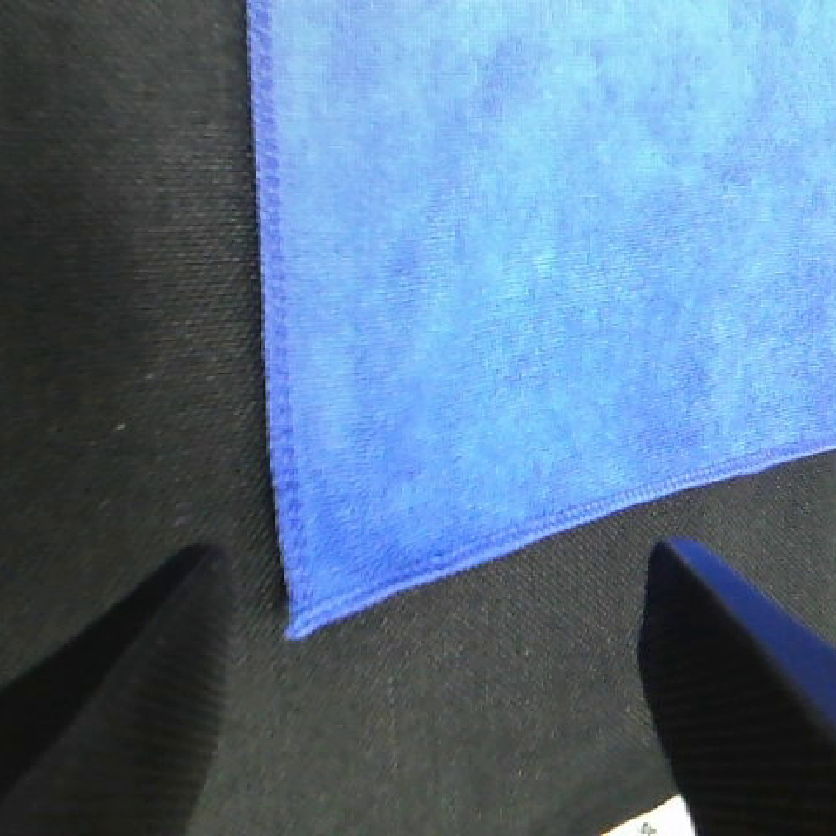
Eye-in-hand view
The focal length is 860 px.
sideways and up-down TCP shift to the blue towel near (605, 256): right 1.9 in; up 0.8 in
the blue towel near (605, 256) depth from viewpoint: 9.2 in
